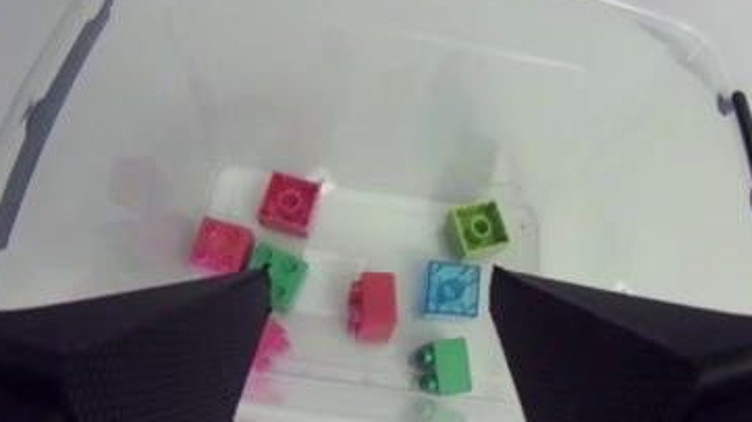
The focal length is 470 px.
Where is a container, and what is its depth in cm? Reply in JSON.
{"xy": [431, 80], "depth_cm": 23.0}
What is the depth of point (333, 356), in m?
0.264
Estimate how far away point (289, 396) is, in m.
0.250
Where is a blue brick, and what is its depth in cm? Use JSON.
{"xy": [449, 277], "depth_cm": 27.6}
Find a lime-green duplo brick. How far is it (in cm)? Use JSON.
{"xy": [476, 229], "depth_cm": 30.2}
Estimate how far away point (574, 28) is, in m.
0.194
